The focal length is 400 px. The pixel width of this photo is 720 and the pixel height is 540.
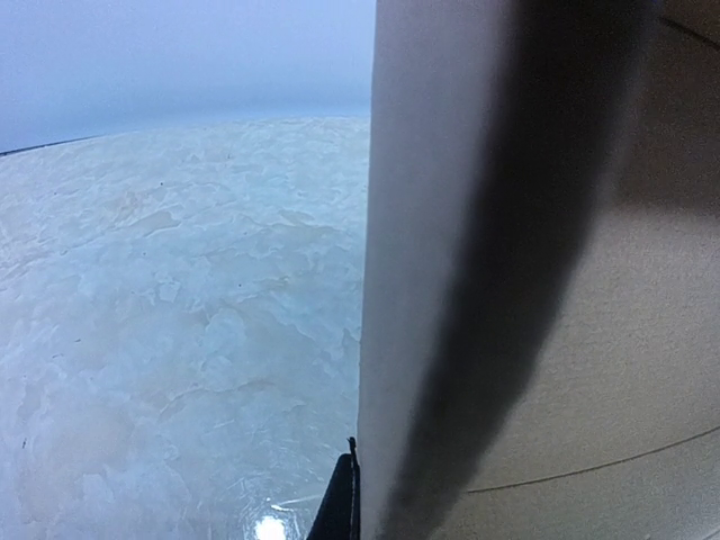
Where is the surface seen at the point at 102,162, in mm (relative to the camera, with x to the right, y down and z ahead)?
(-269, -113, 344)

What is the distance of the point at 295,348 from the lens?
0.710 feet

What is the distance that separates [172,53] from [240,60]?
3.29 inches

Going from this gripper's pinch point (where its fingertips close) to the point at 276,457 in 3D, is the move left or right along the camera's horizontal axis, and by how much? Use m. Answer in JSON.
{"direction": "left", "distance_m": 0.041}

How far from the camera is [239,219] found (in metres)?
0.29

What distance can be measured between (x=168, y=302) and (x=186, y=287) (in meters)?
0.02

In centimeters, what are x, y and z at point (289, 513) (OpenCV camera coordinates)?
(-3.1, 10.7, 15.1)

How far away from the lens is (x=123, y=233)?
0.27 m

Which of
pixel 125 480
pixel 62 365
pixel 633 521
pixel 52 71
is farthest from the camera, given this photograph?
pixel 52 71

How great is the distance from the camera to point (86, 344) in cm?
19.5

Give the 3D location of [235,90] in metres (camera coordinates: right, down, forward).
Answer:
(-0.154, -0.221, 0.438)

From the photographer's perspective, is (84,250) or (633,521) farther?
(84,250)

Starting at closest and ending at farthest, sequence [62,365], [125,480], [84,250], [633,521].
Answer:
1. [633,521]
2. [125,480]
3. [62,365]
4. [84,250]

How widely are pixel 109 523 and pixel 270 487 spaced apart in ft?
0.27

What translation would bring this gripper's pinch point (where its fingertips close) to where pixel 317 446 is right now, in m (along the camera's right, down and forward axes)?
(-0.022, 0.033, 0.082)

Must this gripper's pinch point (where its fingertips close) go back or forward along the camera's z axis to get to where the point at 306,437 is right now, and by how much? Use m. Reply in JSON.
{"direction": "forward", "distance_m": 0.085}

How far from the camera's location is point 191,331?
0.705 feet

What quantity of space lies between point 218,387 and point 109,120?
420 millimetres

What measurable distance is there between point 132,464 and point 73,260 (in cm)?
17.0

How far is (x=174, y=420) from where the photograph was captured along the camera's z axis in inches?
6.87

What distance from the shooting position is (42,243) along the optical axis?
0.820 feet

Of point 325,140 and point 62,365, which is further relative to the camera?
point 325,140

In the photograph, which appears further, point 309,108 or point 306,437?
point 309,108

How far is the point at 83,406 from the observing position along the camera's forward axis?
168mm

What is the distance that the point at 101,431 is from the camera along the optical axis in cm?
16.1

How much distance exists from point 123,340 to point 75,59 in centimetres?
38.7

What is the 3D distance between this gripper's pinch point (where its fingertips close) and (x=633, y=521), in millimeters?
95
